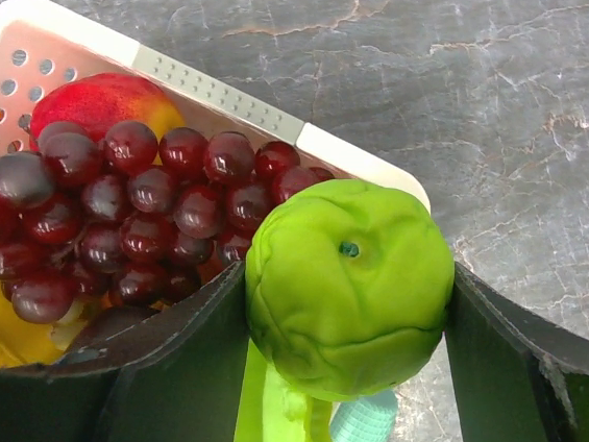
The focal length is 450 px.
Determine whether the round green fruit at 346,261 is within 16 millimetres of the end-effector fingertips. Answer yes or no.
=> No.
